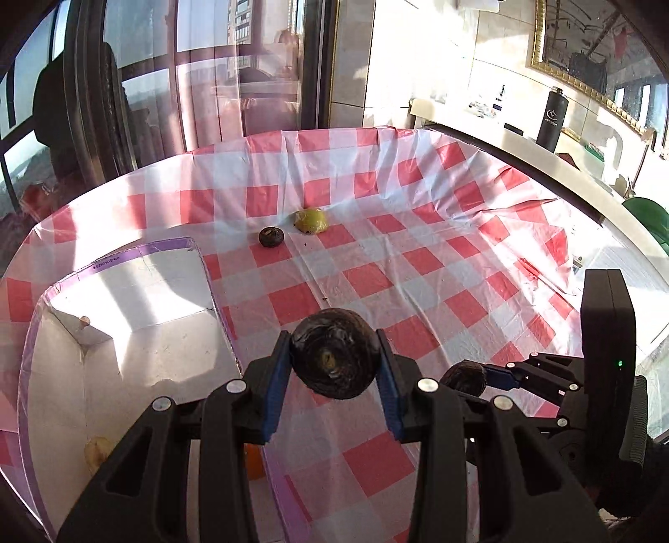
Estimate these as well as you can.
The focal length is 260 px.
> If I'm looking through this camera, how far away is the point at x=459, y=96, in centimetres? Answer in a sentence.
From the viewpoint of this photo, the point at x=459, y=96 is 67 cm away.
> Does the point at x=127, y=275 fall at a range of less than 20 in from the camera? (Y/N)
Y.
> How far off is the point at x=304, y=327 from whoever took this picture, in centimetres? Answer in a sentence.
The point at x=304, y=327 lies at roughly 11 cm from the camera.
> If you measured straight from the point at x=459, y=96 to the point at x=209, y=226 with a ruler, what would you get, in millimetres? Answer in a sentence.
As the crow flies, the point at x=459, y=96 to the point at x=209, y=226 is 910 mm.
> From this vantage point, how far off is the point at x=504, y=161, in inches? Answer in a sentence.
The camera is separated from the point at x=504, y=161 by 20 in.
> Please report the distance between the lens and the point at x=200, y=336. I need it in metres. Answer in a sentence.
Relative to the camera, the point at x=200, y=336 sits at a depth of 0.28 m.
